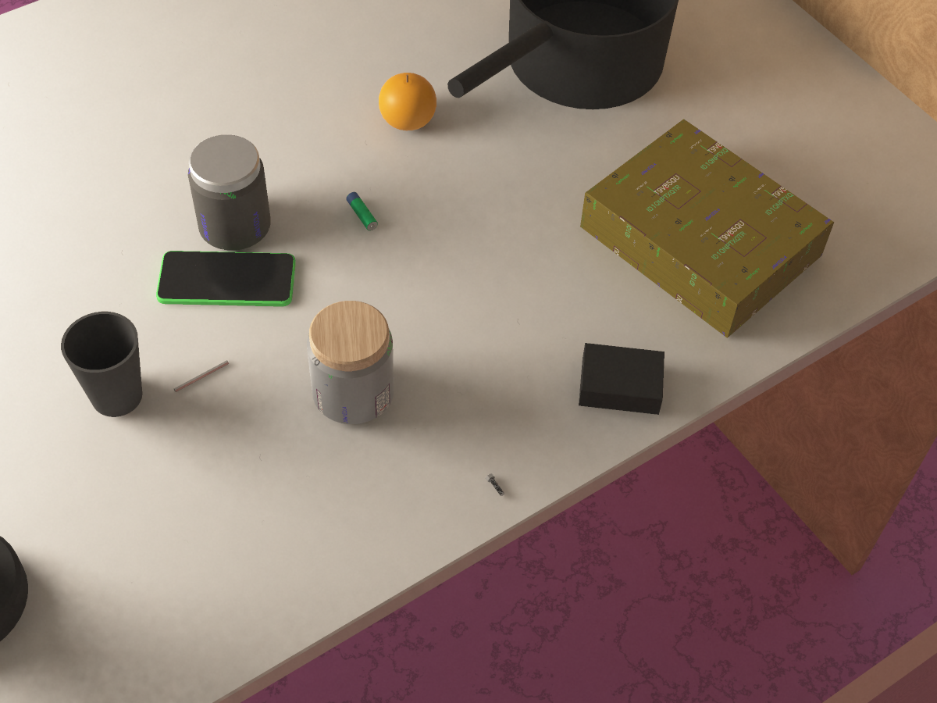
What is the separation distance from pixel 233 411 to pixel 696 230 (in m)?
0.52

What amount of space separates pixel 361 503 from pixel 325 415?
10.3cm

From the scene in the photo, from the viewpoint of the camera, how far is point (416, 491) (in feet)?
4.38

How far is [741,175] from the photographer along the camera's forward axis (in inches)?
59.54

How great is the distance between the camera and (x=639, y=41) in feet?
5.16

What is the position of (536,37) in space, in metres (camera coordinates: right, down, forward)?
(0.076, -0.354, 1.546)

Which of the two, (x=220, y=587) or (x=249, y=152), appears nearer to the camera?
(x=220, y=587)

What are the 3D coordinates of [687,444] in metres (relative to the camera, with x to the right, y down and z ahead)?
(0.388, 0.164, 2.435)

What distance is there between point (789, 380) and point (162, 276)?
1.11 metres

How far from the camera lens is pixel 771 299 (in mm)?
1483

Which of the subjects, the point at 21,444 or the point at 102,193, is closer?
the point at 21,444

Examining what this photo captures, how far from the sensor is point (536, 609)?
88.20 inches

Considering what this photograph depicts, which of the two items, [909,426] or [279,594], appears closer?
[279,594]

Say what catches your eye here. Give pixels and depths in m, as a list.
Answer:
- cup (101, 351): 1.369 m
- box (621, 379): 1.383 m

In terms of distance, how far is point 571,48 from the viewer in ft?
5.16

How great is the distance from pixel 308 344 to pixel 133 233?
0.31 meters

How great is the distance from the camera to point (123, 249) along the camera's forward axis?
1.50 metres

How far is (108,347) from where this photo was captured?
53.84 inches
